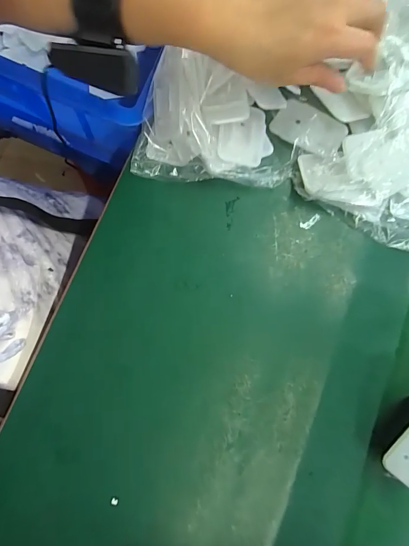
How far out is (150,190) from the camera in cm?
31.3

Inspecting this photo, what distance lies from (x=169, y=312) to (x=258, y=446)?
0.446ft

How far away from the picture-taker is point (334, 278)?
0.33 meters

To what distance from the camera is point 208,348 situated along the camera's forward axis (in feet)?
1.05

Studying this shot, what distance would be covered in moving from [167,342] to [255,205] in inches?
6.14

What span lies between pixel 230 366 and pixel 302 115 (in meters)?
0.25

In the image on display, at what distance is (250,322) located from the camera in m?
0.32

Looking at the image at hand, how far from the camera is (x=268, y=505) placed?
0.31 m

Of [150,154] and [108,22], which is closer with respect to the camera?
[108,22]

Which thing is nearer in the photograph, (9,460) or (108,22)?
(108,22)

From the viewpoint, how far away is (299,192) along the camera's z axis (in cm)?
32.4

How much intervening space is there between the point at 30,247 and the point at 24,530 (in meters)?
0.25

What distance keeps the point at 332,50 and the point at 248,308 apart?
21.9 cm

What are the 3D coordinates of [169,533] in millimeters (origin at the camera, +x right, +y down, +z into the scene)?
(-32, 211, 300)

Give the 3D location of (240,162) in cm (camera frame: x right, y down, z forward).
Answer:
(3.2, -10.5, 30.5)

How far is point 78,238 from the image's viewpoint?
0.41 meters

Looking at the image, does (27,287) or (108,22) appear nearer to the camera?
(108,22)

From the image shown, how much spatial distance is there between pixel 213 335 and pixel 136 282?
0.290 feet

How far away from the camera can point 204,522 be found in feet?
0.99

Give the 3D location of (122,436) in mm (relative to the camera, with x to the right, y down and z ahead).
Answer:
(-76, 144, 313)

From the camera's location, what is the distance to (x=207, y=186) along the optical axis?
32.1cm
